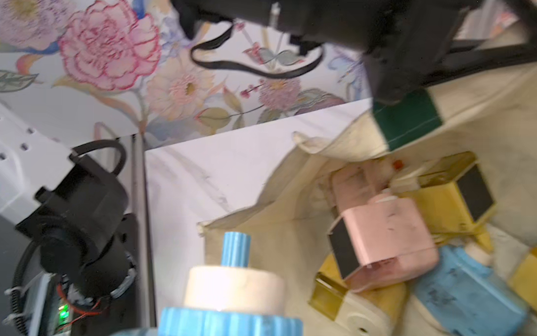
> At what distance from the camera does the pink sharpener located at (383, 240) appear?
around 11.2 inches
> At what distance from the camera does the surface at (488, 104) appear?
around 8.4 inches
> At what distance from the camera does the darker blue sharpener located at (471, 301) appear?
around 11.1 inches
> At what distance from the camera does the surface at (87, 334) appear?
around 13.7 inches
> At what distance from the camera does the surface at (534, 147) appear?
around 10.7 inches
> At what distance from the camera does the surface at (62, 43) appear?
around 22.4 inches
